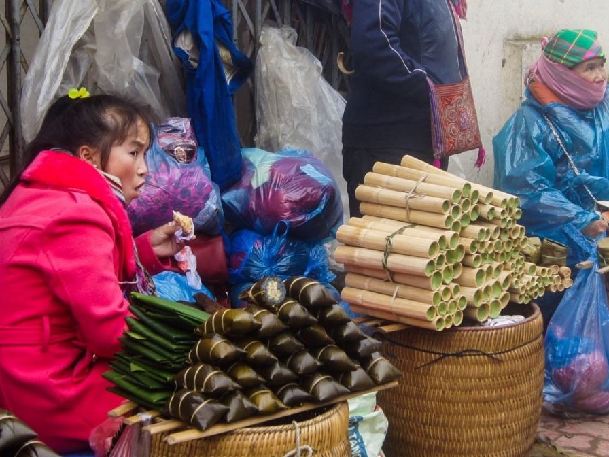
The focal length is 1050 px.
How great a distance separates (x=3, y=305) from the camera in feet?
9.38

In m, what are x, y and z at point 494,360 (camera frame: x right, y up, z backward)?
(0.64, -0.45, -3.58)

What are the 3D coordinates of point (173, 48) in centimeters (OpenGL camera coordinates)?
(-54, 74, -428)

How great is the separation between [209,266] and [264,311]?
123cm

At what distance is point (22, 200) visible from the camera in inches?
116

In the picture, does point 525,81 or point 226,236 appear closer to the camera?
point 226,236

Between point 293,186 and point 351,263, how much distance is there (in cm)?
57

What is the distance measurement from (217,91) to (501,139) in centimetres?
152

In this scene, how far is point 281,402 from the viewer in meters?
2.79

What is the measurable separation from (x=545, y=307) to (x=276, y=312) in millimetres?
2384

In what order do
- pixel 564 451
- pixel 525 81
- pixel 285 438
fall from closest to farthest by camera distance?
pixel 285 438, pixel 564 451, pixel 525 81

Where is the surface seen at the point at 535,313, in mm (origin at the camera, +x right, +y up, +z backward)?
(834, -305, -3820)

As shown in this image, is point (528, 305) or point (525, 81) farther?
point (525, 81)

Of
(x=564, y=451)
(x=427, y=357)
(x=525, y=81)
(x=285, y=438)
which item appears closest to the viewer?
(x=285, y=438)

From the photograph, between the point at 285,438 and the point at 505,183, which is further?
the point at 505,183

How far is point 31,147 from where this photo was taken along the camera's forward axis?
325 centimetres

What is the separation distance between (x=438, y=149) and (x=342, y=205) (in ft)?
1.55

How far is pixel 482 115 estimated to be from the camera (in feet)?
19.2

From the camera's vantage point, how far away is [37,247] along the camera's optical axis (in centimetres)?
282

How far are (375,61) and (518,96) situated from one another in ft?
6.30

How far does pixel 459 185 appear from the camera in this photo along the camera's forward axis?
3.60 meters

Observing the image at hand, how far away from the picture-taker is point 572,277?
15.7 feet

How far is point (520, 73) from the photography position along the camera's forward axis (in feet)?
19.3
